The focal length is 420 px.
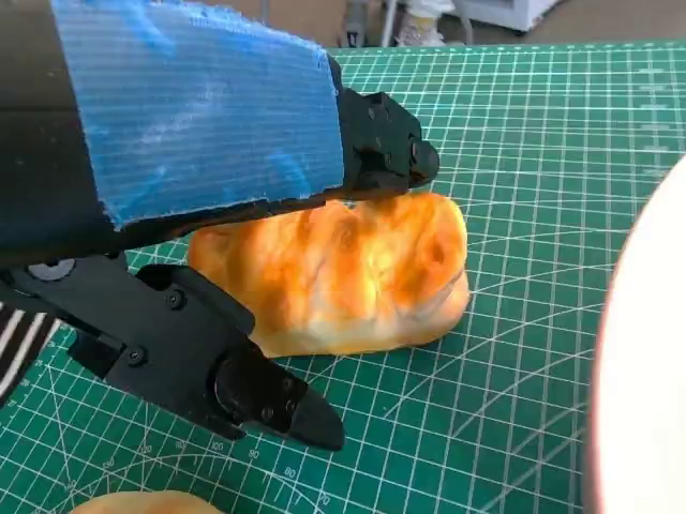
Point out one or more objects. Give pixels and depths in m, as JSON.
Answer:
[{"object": "elongated golden-brown bread loaf", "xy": [344, 272], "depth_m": 0.142}]

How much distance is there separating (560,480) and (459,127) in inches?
6.62

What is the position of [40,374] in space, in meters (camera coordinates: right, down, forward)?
(-0.143, 0.054, 0.197)

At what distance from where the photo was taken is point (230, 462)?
0.155 meters

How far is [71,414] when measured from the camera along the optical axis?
18.2 cm

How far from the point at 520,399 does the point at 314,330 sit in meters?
0.075

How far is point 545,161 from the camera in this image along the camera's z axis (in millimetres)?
199

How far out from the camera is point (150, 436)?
16.8 cm

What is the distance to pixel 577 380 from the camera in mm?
143

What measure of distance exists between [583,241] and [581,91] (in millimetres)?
98

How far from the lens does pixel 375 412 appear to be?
153 mm

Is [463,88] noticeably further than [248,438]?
Yes

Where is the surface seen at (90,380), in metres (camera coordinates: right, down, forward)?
(-0.114, 0.055, 0.189)

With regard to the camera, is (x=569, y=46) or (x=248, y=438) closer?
(x=248, y=438)

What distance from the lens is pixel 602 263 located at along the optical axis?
164 millimetres

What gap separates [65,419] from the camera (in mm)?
181

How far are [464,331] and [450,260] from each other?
0.039 meters
